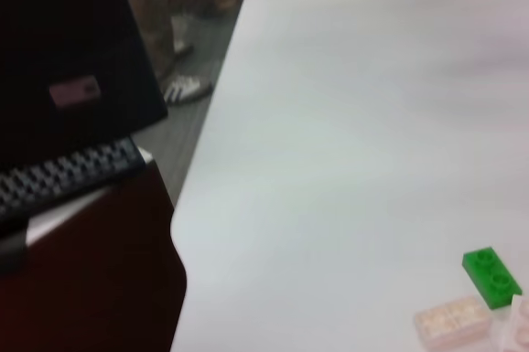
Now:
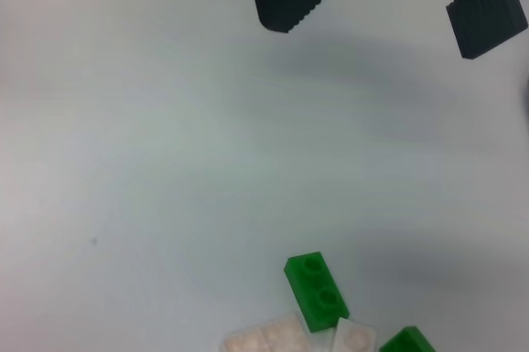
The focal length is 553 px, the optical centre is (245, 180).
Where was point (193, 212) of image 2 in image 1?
[379, 229]
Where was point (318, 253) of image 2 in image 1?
[490, 247]
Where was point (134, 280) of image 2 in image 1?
[341, 280]
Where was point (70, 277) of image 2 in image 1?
[297, 281]
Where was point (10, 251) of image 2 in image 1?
[254, 268]
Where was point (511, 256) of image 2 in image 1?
out of view
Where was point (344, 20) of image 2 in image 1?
[491, 60]
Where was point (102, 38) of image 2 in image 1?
[292, 115]
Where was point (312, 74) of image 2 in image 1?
[466, 109]
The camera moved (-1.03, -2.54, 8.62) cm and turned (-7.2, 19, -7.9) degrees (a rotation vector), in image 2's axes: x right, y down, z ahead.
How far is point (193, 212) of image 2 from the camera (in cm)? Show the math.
In image 1: (379, 229)
Lens distortion: small
Corrected for the turn = (379, 229) rotated by (7.2, -19, 7.9) degrees = (190, 164)
Disparity in y = 164 - 212 = -48 px
Pixels from centre = 164 - 180 = -16 px
Depth = (focal length * move down - pixels from centre * move ahead) / disparity = (553 * (-2.54) - (-16) * 8.62) / (-48) = (-1404.62 - (-137.92)) / (-48) = -1266.7 / (-48) = 26.4 cm
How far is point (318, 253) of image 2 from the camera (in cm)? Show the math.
In image 1: (490, 247)
Lens distortion: small
Corrected for the turn = (490, 247) rotated by (7.2, -19, 7.9) degrees = (286, 192)
Disparity in y = 192 - 253 = -61 px
Pixels from centre = 192 - 180 = 12 px
Depth = (focal length * move down - pixels from centre * move ahead) / disparity = (553 * (-2.54) - 12 * 8.62) / (-61) = (-1404.62 - 103.44) / (-61) = -1508.06 / (-61) = 24.7 cm
